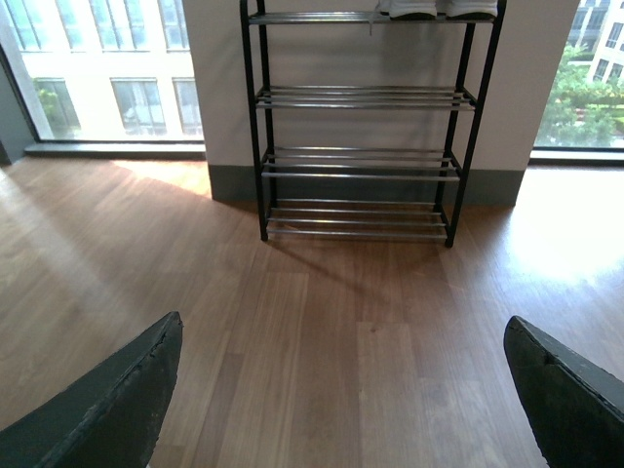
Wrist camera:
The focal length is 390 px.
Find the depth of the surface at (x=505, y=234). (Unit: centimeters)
107.7
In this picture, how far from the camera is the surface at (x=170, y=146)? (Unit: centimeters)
159.0
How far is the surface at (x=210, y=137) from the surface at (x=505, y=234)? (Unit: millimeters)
924
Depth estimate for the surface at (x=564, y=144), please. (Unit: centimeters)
148.2
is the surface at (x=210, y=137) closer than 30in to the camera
Nope.
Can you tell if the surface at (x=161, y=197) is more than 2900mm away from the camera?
Nope.
